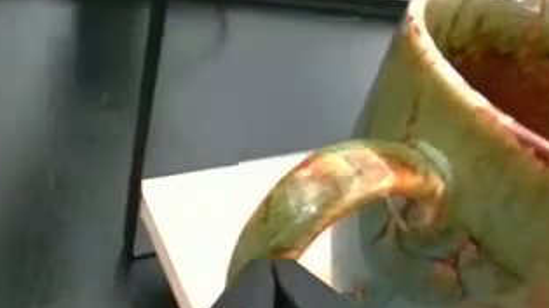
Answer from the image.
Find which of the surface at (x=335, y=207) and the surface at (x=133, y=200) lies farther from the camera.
That would be the surface at (x=133, y=200).
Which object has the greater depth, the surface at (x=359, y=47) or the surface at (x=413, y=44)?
The surface at (x=359, y=47) is more distant.
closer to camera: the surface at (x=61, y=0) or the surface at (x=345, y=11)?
Closer: the surface at (x=61, y=0)
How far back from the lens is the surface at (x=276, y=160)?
The camera is 27.5 cm from the surface at (x=276, y=160).
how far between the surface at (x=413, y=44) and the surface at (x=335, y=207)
I'd say 5.1 cm.
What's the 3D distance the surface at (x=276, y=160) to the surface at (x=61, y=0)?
Somewhere around 24.0 cm.
